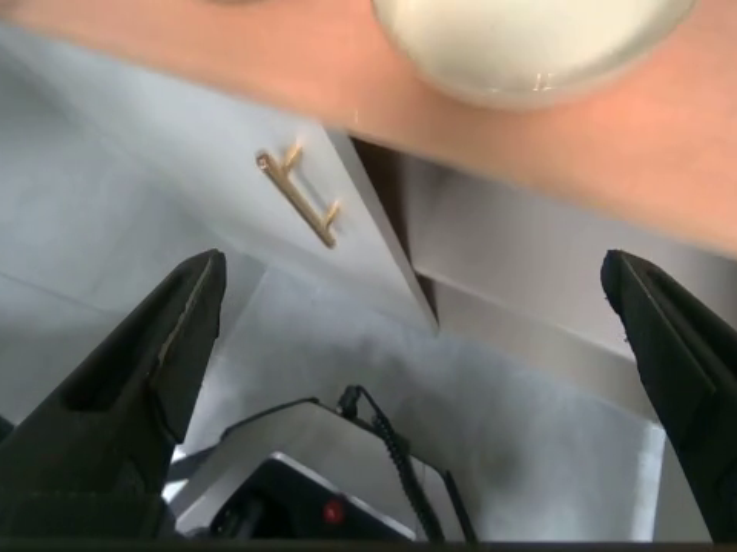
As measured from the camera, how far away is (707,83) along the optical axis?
0.220m

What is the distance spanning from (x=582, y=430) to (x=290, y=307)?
73.0cm

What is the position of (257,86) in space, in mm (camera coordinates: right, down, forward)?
(-62, -106, 278)

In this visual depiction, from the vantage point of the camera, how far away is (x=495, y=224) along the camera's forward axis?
603 millimetres

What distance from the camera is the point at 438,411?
937 mm

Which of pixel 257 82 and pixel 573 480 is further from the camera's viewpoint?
pixel 573 480

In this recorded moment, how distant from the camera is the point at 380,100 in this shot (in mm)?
255

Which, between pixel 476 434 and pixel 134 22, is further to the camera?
pixel 476 434

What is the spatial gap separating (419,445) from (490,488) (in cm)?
14.6

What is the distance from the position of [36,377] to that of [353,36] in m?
0.904

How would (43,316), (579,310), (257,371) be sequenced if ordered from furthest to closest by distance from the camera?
(257,371)
(43,316)
(579,310)

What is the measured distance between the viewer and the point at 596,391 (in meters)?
0.833

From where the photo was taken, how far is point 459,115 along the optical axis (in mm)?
241

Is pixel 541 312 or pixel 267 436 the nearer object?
pixel 541 312

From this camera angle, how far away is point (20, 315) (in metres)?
0.798

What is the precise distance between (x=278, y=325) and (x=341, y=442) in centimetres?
43.0

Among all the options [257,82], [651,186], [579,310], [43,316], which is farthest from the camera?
[43,316]

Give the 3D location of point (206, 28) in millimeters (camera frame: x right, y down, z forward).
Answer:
(-99, -153, 306)

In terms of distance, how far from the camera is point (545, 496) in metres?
0.848

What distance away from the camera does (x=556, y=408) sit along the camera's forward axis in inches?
34.25

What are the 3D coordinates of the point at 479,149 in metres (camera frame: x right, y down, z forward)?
(0.052, -0.059, 0.231)

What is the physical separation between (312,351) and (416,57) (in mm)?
1061

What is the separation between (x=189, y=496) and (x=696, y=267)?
891 millimetres
